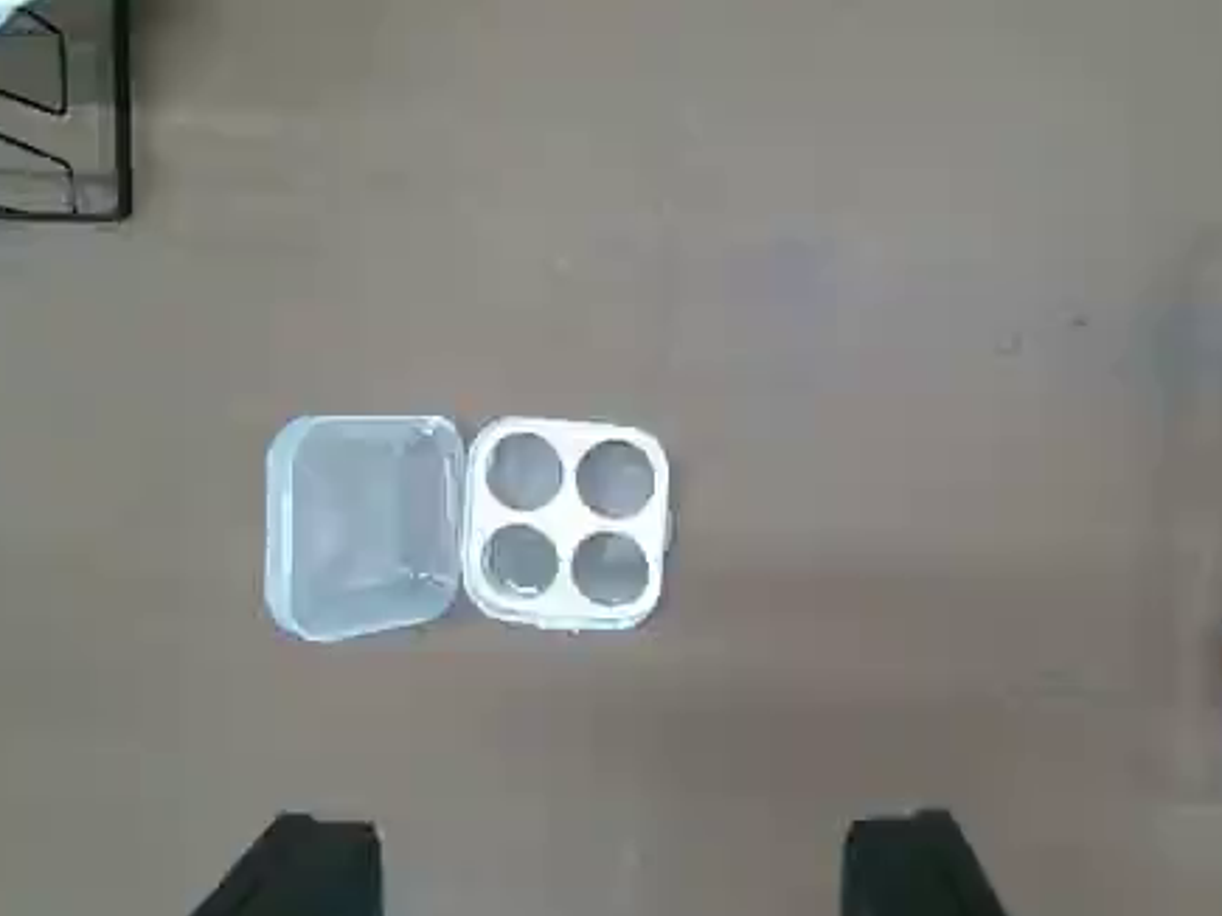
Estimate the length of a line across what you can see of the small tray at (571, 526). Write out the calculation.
Real size ≈ 18.9 cm
Edge pixels: (268, 528), (669, 528)
Apparent size = 669 - 268 = 401 px
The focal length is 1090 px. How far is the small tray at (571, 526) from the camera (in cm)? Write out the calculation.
Depth = focal length * real size / apparent size = 1090 * 18.9 / 401 = 51.4 cm
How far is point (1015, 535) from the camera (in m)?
0.568
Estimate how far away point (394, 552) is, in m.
0.548
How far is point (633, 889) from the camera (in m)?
0.601
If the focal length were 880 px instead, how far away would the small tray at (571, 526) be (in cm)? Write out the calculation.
Depth = focal length * real size / apparent size = 880 * 18.9 / 401 = 41.5 cm
